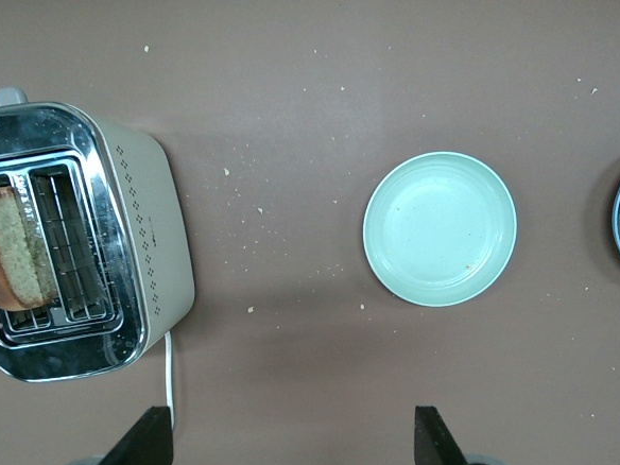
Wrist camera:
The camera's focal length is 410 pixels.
end effector lateral offset to the toaster at pixel (89, 179): 0.190 m left.
Up/down to aim the jaws at the blue plate at pixel (438, 233) (camera frame): Up.
sideways move to the blue plate at pixel (438, 233): 0.166 m right.
gripper advance needed to reach the blue plate at pixel (438, 233): 0.388 m.
forward reach from fingertips to the toaster at pixel (89, 179): 0.200 m.
remaining stroke from the jaw tips to the toast slice at pixel (16, 276): 0.174 m.
in-hand camera vertical offset from the gripper's centerline to the toaster at pixel (89, 179): 0.114 m up.
